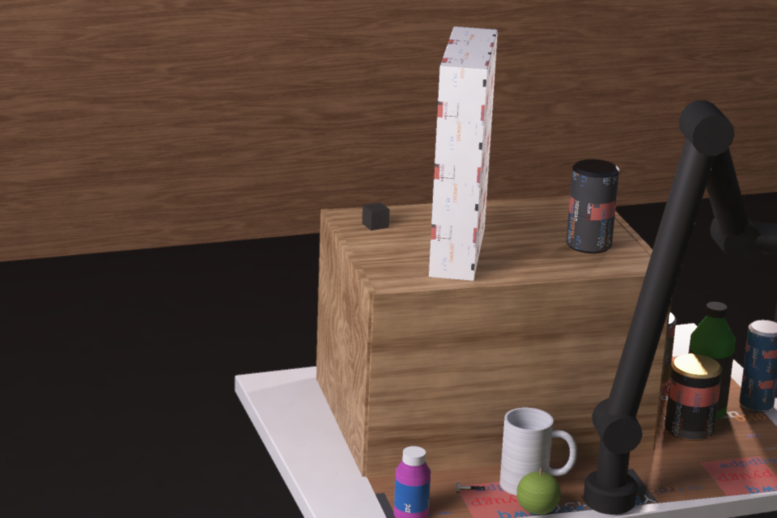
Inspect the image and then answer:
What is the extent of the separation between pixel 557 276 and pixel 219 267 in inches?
89.44

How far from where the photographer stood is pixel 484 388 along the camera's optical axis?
100.99 inches

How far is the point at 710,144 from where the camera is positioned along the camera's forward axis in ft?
7.590

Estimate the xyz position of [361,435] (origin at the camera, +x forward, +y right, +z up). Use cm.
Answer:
(256.7, -3.8, -24.5)

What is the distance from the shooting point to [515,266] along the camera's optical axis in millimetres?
2570

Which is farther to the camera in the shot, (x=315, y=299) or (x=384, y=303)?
(x=315, y=299)

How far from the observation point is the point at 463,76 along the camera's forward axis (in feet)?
7.895

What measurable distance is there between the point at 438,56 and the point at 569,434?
96.78 inches

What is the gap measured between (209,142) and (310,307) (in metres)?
0.550

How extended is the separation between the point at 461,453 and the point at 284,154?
91.79 inches

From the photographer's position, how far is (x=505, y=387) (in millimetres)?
2573

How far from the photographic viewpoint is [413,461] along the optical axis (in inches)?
96.19

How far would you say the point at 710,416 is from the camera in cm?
270.0

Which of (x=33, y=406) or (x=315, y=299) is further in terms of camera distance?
(x=315, y=299)

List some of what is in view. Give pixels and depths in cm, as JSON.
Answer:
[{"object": "box", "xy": [462, 152], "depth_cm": 244.7}]

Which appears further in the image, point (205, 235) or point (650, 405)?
point (205, 235)

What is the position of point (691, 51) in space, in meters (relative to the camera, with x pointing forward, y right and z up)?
(5.107, 0.840, 0.575)

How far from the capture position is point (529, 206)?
278.1 centimetres
